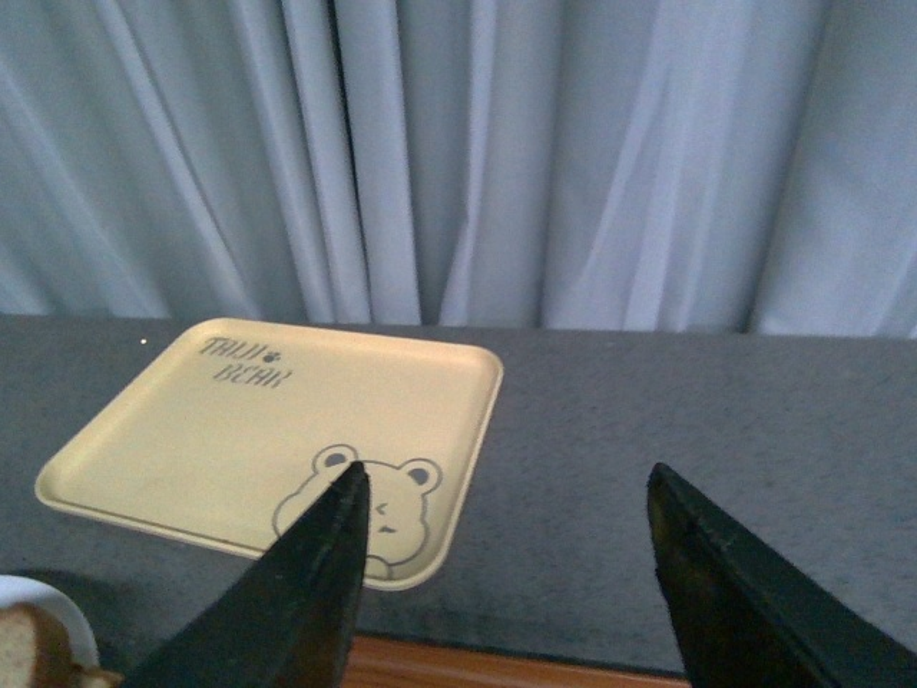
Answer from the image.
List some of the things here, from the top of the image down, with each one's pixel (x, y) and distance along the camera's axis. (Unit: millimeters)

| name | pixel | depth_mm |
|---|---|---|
| grey curtain | [675, 165] | 410 |
| yellow plastic tray | [237, 427] | 457 |

